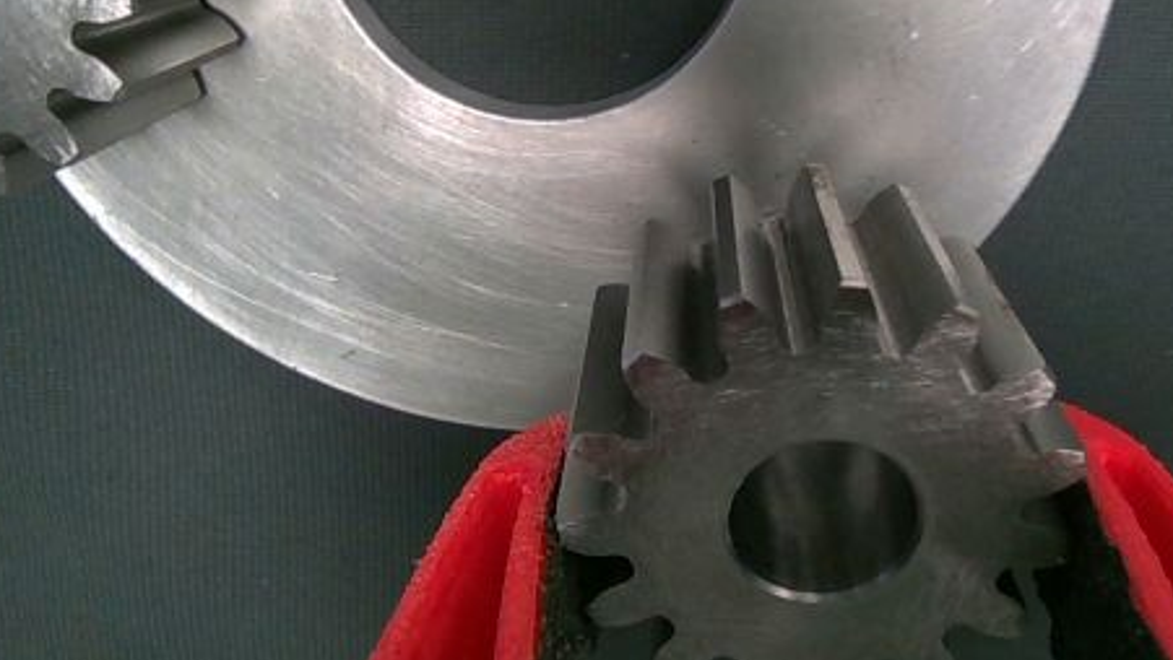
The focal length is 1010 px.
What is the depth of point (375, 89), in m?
0.118
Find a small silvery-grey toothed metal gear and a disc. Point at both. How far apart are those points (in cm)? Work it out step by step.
Small silvery-grey toothed metal gear: at (825, 404), depth: about 7.5 cm
Disc: at (409, 240), depth: about 12.4 cm
Difference across the image: about 4.7 cm
Depth difference = 12.4 - 7.5 = 4.9 cm
Straight-line distance = sqrt(difference across the image^2 + depth difference^2) = sqrt(4.7^2 + 4.9^2) = 6.8 cm
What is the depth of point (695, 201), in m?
0.123
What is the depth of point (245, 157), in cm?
11.9
